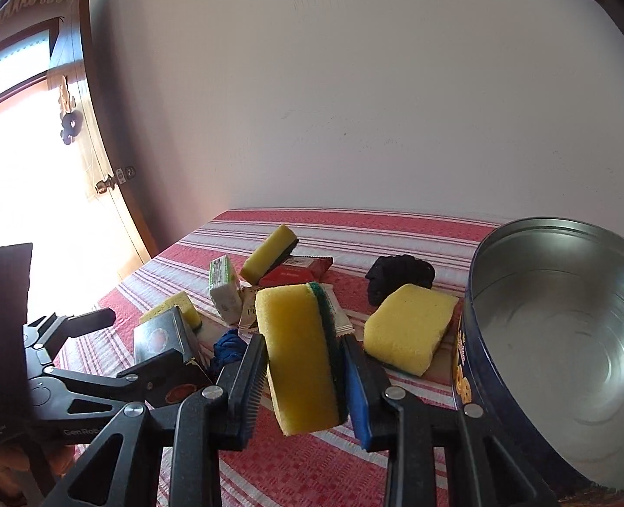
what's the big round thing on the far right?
an open metal tin
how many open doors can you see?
just one
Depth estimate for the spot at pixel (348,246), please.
36.1 centimetres.
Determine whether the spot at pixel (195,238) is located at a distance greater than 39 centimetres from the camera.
Yes.
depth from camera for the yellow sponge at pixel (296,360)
9.7 centimetres.
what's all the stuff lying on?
a red and white striped cloth
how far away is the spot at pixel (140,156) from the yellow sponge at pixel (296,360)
101.4 centimetres.
